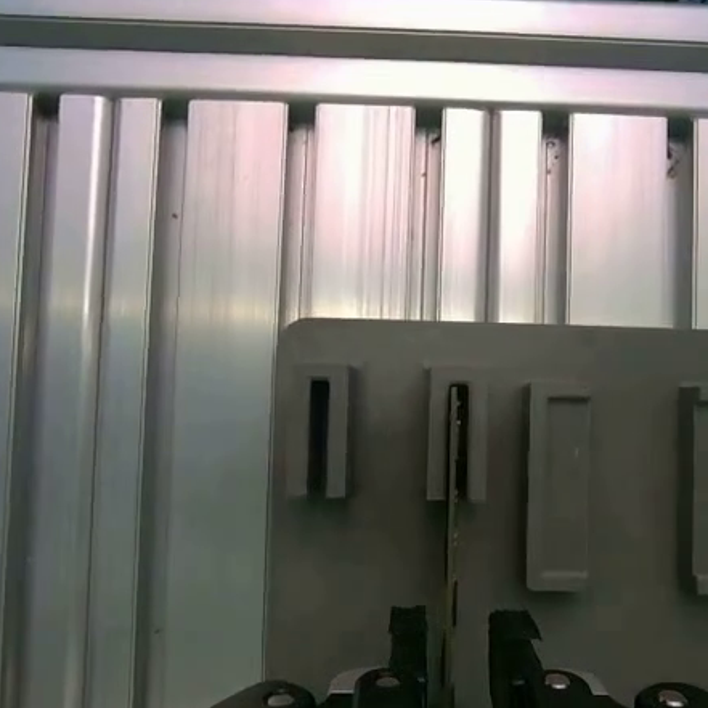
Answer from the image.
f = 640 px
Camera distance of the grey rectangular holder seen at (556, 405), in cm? 17.9
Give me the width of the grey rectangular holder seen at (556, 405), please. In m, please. 0.018
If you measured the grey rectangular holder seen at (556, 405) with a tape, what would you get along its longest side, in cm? 5.7
